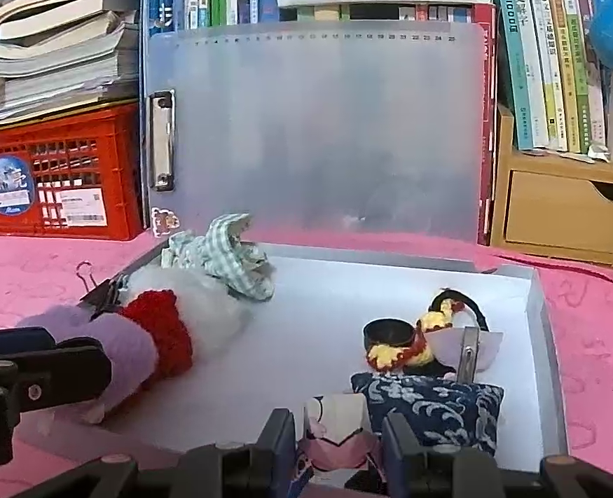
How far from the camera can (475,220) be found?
0.46 m

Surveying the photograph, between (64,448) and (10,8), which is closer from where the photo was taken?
(64,448)

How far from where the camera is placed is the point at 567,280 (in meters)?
0.41

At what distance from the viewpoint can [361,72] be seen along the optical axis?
45.2 cm

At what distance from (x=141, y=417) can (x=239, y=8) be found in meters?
0.40

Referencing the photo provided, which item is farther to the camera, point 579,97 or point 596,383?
point 579,97

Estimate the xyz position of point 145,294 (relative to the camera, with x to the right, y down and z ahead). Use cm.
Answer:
(-9.7, 2.6, 30.1)

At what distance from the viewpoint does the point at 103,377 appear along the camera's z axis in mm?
177

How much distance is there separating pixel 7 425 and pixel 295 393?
0.20m

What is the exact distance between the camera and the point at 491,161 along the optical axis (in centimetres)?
44.1

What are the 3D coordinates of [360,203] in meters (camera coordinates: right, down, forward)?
(0.050, -0.043, 0.485)

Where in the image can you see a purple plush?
(113, 350)

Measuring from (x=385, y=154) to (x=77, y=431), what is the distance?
35.1 cm

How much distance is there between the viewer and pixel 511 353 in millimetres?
310

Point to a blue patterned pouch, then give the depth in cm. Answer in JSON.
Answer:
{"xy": [431, 413], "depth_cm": 21.6}

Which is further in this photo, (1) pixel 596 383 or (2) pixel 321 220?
(2) pixel 321 220

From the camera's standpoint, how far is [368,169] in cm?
47.6

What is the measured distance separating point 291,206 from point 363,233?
7.4cm

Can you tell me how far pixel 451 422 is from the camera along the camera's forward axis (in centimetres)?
21.0
